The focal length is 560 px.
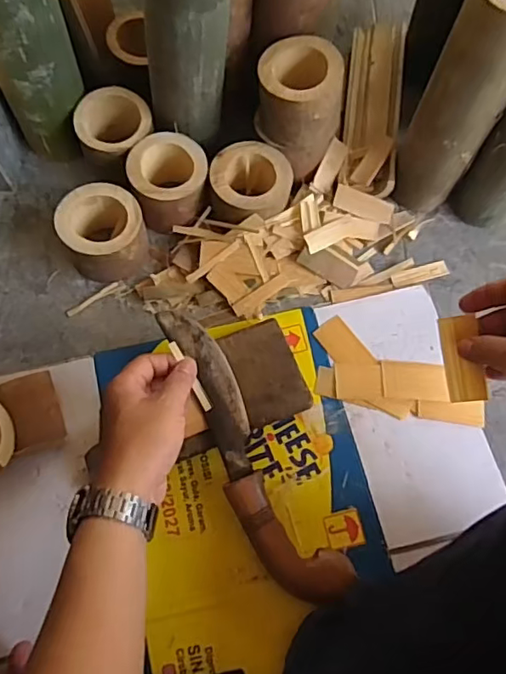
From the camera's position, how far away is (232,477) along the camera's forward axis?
1.784 feet

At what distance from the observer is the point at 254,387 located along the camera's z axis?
1.930ft

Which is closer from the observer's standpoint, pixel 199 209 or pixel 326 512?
pixel 326 512

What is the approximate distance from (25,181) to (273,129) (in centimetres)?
32.5

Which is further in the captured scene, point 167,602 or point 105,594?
point 167,602

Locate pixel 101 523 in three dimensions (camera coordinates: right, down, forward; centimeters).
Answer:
(-10.5, 13.0, 38.7)

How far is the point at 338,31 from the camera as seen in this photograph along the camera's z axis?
82.7cm

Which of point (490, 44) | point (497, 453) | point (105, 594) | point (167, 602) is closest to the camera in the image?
point (105, 594)

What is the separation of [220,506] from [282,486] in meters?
0.067

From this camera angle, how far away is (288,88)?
0.586 m

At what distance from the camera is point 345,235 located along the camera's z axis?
0.668 m

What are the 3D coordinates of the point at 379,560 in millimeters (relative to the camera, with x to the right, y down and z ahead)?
(127, 224, 560)

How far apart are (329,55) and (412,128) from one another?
125 mm

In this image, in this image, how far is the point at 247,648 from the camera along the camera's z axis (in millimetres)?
531

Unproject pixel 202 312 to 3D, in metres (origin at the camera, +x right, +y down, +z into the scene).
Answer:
(-0.059, -0.029, 0.655)

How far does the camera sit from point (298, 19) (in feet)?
1.992

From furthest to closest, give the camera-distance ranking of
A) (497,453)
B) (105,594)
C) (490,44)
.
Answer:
(497,453) → (490,44) → (105,594)

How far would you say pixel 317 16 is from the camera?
603mm

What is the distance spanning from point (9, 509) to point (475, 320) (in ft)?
1.566

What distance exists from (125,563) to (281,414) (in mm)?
243

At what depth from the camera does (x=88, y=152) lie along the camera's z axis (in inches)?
26.60

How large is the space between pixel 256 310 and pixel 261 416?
5.17 inches

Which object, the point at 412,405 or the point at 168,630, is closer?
the point at 168,630
